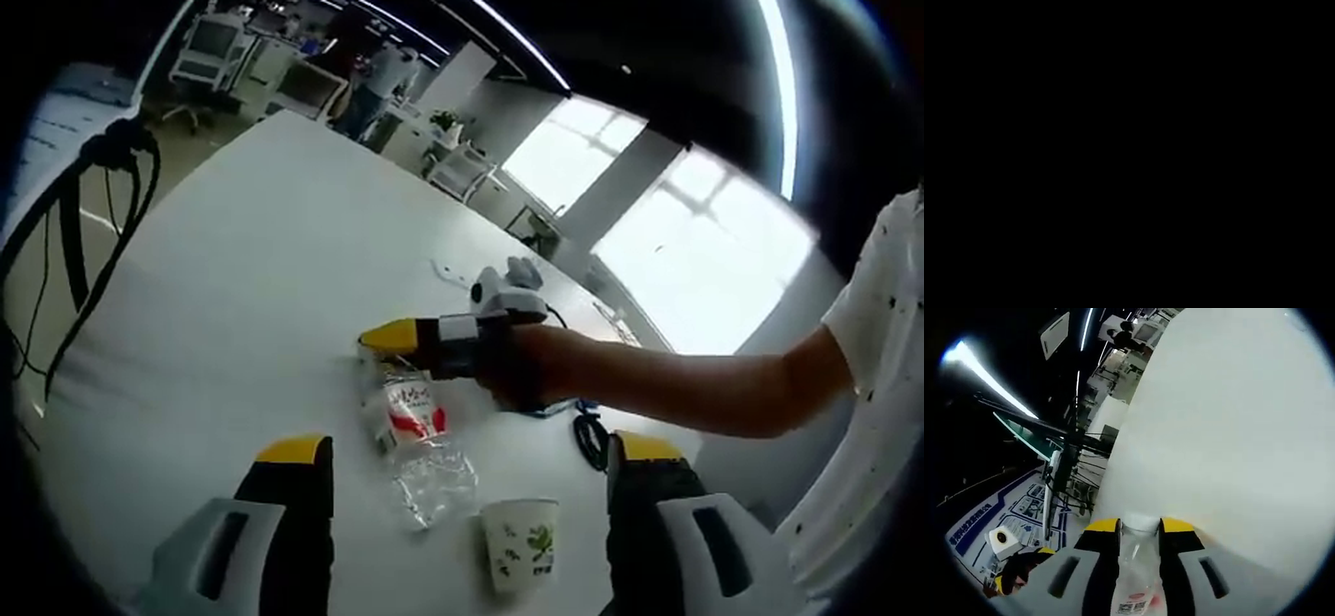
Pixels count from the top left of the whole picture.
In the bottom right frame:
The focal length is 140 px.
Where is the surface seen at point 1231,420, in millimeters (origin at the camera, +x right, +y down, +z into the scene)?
(79, -31, 91)

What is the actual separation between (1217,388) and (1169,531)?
0.143 metres

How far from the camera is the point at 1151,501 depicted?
0.154 meters

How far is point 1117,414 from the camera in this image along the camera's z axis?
5.688 ft

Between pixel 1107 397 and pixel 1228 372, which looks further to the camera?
pixel 1107 397

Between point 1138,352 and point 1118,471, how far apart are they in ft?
11.223

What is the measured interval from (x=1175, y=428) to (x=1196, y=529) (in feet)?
0.383

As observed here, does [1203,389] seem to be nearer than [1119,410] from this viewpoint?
Yes

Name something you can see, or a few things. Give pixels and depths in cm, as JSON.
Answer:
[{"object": "white cap", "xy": [1139, 522], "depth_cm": 10.1}]

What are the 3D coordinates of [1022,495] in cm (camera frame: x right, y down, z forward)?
(-277.4, 93.5, 233.9)

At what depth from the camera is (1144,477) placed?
0.610 feet

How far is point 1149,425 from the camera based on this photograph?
0.227 m

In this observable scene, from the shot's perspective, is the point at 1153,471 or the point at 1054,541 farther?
the point at 1054,541

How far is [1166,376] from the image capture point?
0.234 m

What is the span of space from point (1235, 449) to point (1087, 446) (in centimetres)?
48.2

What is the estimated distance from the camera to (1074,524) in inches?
92.02

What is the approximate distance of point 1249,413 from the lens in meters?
0.075

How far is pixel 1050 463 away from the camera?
280 millimetres
